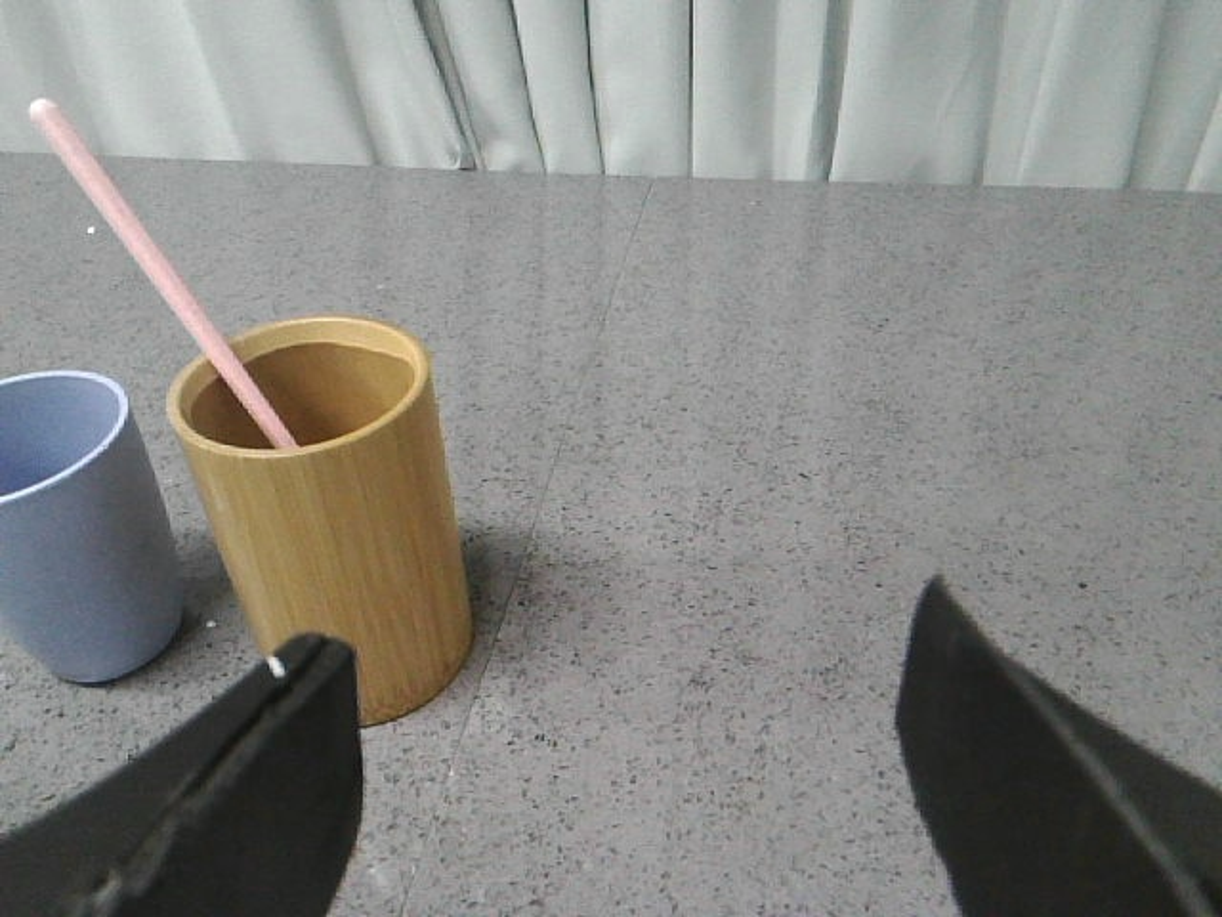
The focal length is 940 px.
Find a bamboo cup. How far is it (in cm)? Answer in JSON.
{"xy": [337, 509], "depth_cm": 29.5}
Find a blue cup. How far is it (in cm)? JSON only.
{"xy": [69, 526], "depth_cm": 31.8}
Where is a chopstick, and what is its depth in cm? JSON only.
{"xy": [163, 274], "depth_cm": 30.2}
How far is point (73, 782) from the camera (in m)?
0.339
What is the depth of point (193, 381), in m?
0.312
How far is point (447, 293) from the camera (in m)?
0.618
